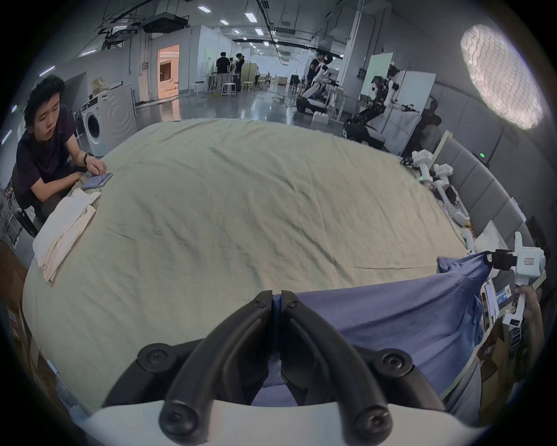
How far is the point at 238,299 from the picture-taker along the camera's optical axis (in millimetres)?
215

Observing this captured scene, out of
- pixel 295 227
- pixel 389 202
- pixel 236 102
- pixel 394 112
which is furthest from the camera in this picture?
pixel 236 102

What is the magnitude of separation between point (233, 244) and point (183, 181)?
22.8 centimetres

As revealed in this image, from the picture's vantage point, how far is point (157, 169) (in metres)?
0.374

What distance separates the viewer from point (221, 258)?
0.251 m

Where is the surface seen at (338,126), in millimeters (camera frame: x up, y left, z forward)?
(2042, -1249, 2940)

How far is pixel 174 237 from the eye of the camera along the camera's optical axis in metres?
0.257

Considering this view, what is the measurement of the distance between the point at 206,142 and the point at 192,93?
20.173ft

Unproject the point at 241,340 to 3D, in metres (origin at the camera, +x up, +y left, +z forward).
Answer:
(-0.052, 0.017, 0.060)

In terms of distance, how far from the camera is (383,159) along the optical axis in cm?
73.5

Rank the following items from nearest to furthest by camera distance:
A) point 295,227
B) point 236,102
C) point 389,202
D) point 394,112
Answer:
point 295,227
point 389,202
point 394,112
point 236,102

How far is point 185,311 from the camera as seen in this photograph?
186 mm

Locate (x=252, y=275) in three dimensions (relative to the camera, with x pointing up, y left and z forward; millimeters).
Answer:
(-79, 40, 242)

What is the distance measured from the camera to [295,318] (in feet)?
0.248

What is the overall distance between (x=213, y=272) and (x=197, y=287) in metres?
0.034

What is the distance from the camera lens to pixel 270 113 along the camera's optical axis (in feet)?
9.235

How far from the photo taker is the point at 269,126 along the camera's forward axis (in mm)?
712

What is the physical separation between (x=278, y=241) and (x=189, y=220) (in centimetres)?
17.3

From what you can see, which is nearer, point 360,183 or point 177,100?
point 360,183

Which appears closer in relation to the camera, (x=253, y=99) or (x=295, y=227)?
(x=295, y=227)

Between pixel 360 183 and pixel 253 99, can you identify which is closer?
pixel 360 183

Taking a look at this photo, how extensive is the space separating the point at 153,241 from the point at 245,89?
6.642 meters

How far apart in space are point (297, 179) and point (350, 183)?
7.12 inches
